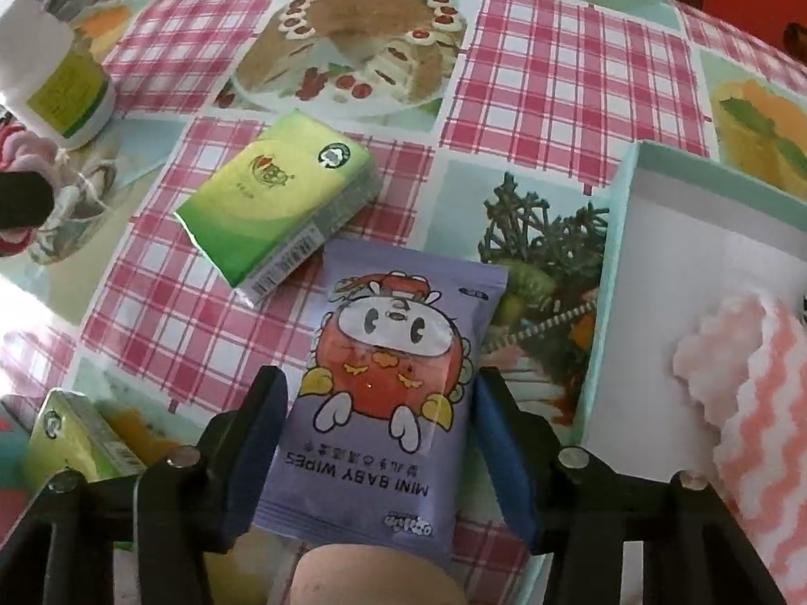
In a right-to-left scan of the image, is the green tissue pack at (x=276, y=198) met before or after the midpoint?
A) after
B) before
A) after
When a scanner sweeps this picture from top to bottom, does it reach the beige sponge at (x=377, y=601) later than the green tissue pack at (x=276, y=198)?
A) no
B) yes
B) yes
